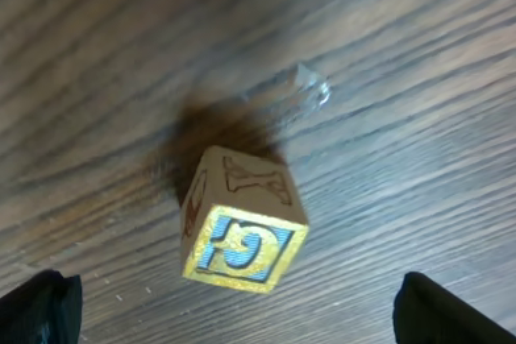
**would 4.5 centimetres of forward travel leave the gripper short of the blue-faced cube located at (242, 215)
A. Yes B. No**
B. No

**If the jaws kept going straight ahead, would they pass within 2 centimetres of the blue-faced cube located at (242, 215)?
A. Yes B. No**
A. Yes

